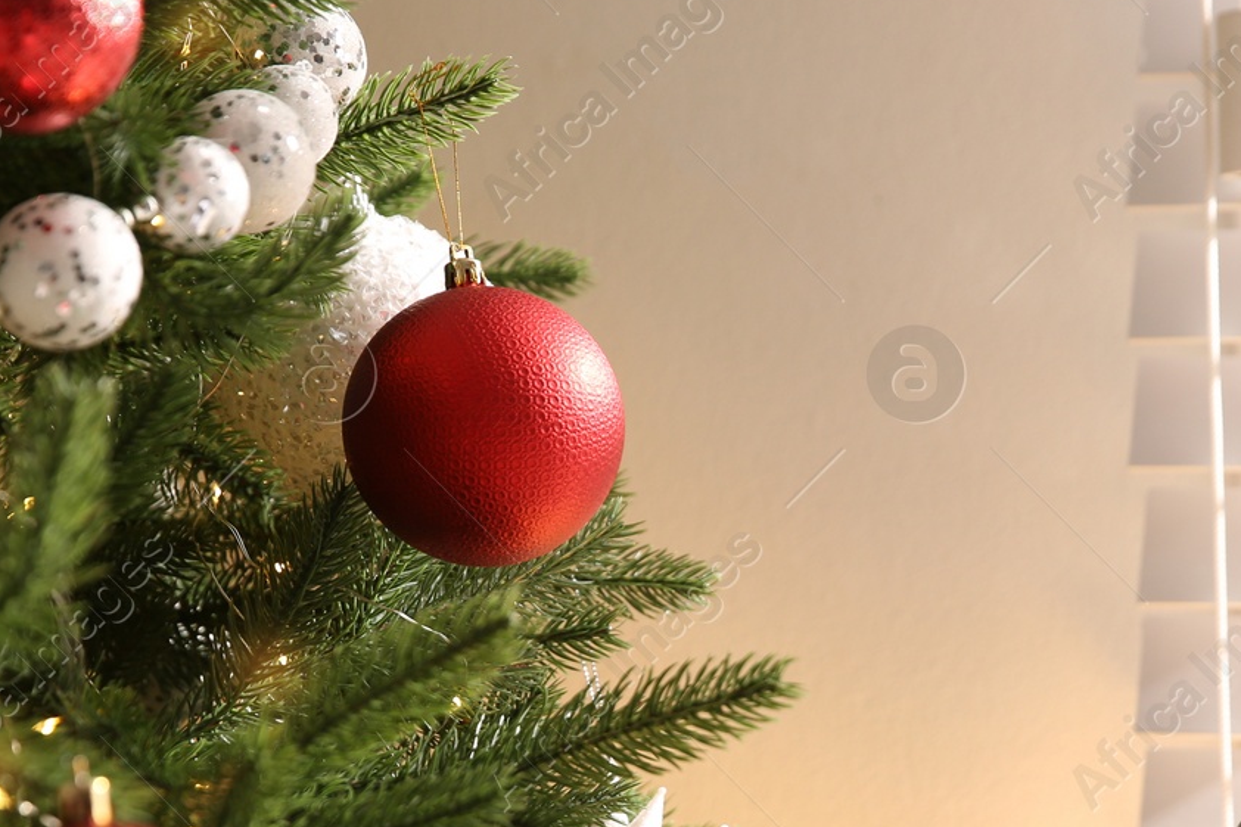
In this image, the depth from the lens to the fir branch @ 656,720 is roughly 0.711 meters.
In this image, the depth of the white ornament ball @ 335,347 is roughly 0.726 meters.
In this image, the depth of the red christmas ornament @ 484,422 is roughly 0.674 meters.
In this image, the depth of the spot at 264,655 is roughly 0.695 meters.
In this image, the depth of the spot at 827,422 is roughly 1.099 meters.
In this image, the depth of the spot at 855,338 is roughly 1.096 meters.
